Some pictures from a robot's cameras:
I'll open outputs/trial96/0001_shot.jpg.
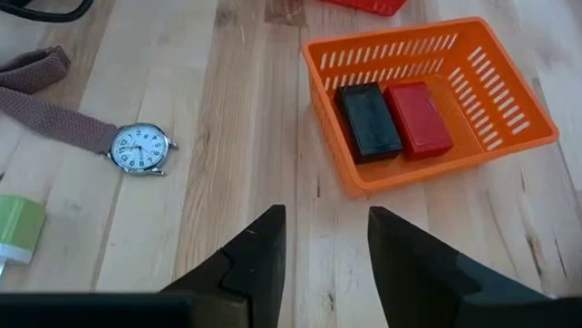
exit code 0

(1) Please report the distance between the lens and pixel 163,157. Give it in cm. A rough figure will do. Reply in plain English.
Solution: About 26 centimeters.
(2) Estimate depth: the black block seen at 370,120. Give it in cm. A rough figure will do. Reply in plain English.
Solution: It's 27 centimeters away.
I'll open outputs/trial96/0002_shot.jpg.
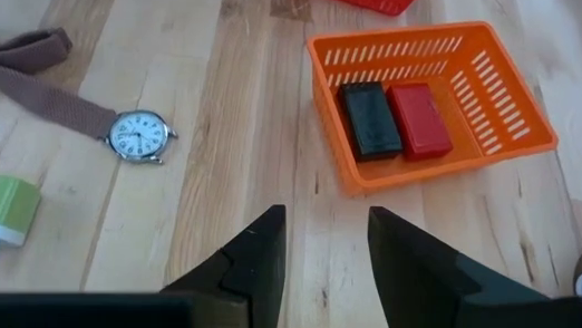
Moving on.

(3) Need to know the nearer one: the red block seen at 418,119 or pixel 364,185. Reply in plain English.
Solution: Pixel 364,185 sits closer.
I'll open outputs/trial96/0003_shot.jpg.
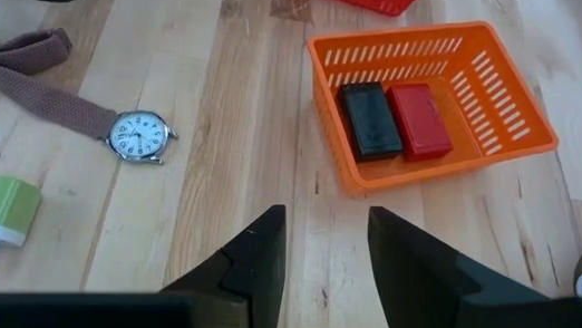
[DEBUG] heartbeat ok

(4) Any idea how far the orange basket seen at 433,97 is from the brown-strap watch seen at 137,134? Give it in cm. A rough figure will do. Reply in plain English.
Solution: approx 23 centimeters
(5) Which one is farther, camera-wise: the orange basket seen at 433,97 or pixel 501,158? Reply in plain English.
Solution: It would be the orange basket seen at 433,97.
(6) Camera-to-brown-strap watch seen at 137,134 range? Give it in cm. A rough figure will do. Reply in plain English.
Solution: It's 25 centimeters away.
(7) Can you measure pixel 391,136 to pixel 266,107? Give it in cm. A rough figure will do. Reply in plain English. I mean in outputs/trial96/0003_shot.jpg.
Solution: It's about 10 centimeters.
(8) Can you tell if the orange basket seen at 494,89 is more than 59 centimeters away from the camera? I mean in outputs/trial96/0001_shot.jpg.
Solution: no
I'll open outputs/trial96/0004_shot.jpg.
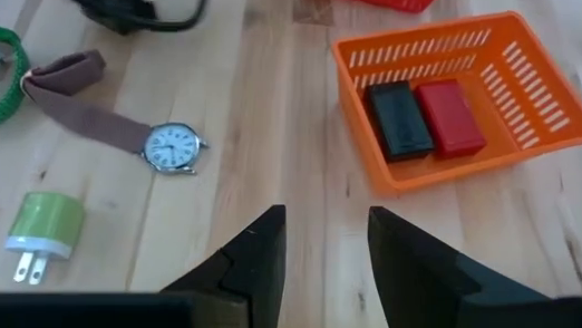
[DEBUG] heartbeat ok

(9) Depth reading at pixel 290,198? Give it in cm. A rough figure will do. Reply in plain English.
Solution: Looks like 26 centimeters.
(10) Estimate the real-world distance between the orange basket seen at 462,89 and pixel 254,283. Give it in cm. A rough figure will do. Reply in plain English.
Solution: 30 centimeters or so.
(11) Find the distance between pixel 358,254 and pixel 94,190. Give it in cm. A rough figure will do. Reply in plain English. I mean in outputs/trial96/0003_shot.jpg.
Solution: My estimate is 18 centimeters.
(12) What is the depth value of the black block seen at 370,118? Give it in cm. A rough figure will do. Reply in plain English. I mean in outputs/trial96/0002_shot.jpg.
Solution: It's 27 centimeters away.
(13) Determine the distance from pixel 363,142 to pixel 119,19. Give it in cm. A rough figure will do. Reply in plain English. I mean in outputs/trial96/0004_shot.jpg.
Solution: approx 21 centimeters
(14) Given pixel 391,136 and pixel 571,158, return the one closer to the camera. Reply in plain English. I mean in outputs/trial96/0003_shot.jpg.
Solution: Going with pixel 391,136.
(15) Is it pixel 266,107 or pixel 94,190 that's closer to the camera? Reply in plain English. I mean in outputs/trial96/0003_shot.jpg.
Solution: Pixel 94,190.
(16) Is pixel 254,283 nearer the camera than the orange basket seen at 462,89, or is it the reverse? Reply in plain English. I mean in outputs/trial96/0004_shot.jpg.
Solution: Pixel 254,283, by the look of it.
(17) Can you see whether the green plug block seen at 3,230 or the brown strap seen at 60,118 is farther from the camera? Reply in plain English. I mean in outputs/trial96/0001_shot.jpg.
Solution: The farther one is the brown strap.
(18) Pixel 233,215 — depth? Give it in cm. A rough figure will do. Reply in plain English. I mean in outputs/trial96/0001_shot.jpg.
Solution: The depth is 25 centimeters.
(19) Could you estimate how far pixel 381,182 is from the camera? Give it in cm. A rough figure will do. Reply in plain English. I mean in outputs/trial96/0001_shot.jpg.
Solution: Depth: 21 centimeters.
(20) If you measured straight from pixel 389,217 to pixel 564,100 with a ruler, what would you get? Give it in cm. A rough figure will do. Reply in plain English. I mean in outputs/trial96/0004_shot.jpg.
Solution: Looks like 23 centimeters.
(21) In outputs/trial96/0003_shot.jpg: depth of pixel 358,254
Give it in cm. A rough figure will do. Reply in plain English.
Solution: It's roughly 25 centimeters from the lens.
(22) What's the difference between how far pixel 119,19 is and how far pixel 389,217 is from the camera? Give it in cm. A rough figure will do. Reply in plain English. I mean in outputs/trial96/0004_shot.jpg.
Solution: My estimate is 18 centimeters.
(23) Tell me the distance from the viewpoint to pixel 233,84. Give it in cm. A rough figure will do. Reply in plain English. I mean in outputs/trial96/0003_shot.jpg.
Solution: It's 29 centimeters away.
